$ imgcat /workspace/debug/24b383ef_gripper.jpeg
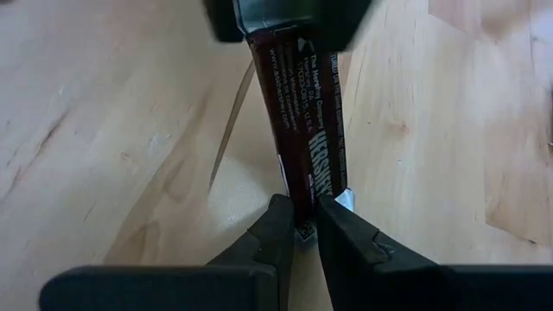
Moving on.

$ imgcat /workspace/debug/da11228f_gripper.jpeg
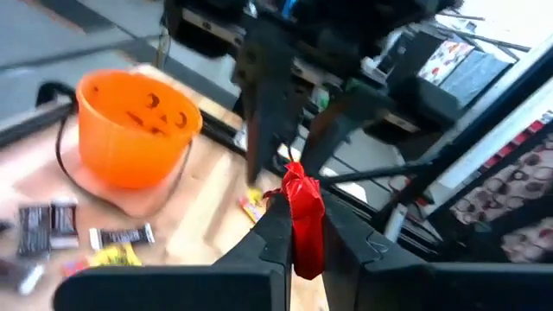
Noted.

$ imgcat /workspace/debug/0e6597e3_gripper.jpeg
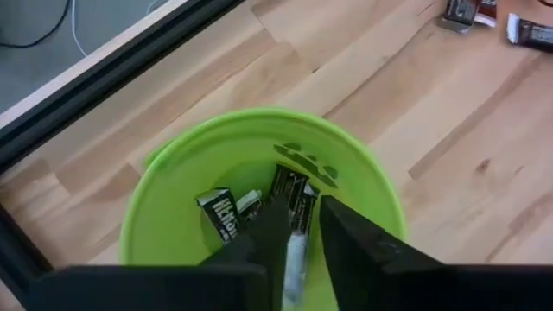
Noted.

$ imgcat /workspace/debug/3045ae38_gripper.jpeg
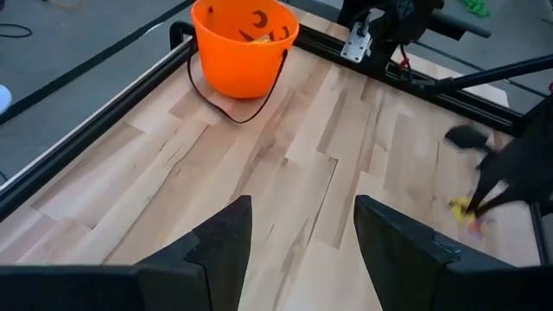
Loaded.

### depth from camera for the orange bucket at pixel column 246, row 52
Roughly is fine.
43cm

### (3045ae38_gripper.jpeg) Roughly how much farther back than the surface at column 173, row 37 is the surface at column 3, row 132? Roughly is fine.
73cm

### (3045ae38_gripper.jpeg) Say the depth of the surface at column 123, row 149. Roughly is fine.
43cm

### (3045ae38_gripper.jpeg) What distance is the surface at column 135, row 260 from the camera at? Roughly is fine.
35cm

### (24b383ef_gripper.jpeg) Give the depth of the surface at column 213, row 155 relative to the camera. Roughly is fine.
9cm

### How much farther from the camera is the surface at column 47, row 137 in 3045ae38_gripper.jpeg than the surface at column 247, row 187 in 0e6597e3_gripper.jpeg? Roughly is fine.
113cm

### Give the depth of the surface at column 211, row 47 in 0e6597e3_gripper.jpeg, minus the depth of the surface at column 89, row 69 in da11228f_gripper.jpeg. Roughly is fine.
-181cm

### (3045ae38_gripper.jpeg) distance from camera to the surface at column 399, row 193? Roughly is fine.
48cm

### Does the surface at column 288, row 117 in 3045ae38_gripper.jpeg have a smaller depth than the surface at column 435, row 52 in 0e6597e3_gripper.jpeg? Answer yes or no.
No

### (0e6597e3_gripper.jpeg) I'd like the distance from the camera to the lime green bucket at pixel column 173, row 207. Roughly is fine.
18cm

